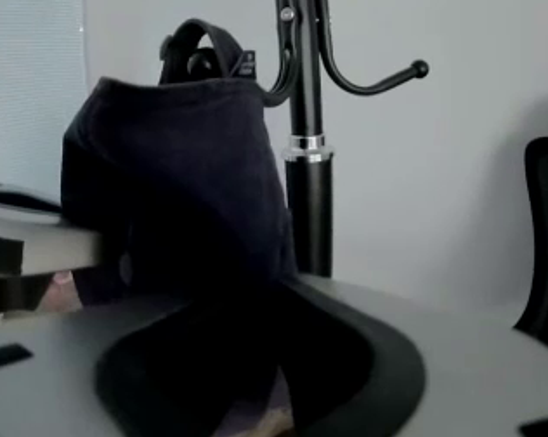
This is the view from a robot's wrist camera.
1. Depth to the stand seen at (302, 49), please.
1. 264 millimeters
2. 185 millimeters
2. 185 millimeters
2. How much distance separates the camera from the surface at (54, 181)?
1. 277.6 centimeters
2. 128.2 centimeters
2. 128.2 centimeters
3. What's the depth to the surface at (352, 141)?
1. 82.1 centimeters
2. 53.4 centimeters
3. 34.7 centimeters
1. 82.1 centimeters
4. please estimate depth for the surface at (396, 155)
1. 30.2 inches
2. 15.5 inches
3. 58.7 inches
1. 30.2 inches
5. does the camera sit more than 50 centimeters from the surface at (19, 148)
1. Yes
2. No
1. Yes
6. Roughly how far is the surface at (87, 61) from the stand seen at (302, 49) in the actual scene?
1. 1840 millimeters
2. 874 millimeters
1. 1840 millimeters
